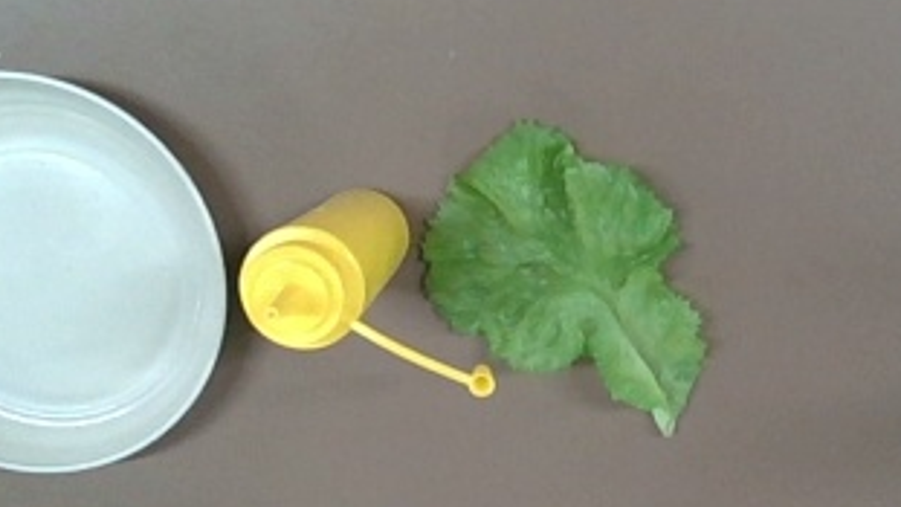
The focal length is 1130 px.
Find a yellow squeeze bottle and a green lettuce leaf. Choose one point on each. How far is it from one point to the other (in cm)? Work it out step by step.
Yellow squeeze bottle: at (320, 267), depth ≈ 41.1 cm
Green lettuce leaf: at (546, 244), depth ≈ 54.5 cm
Offset across the image ≈ 8.2 cm
Depth offset = 54.5 - 41.1 = 13.4 cm
Distance = √(offset across the image² + depth offset²) = √(8.2² + 13.4²) = 15.7 cm
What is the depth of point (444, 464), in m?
0.588
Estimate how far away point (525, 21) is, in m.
0.530
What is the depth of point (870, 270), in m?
0.561
